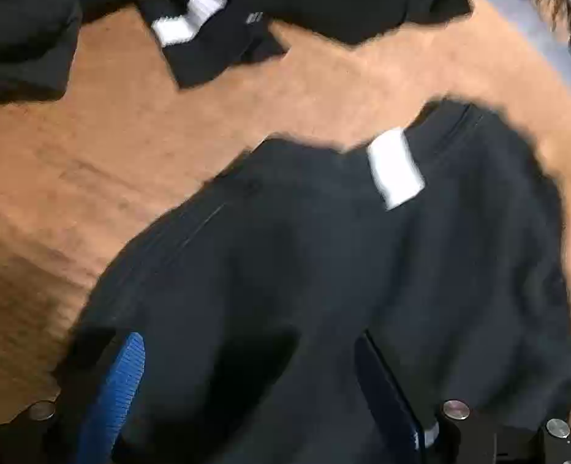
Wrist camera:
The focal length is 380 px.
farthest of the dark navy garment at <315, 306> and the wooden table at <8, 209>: the dark navy garment
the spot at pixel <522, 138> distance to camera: 25.5 cm
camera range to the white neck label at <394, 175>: 20.4 cm
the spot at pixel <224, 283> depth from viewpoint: 16.2 cm
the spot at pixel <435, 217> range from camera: 20.9 cm
